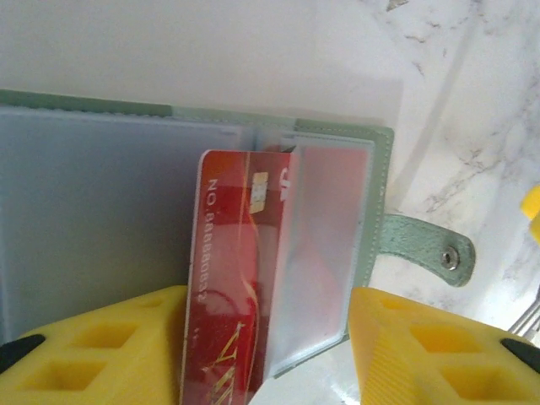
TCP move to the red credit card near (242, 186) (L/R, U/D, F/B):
1 cm left, 4 cm up, 0 cm forward
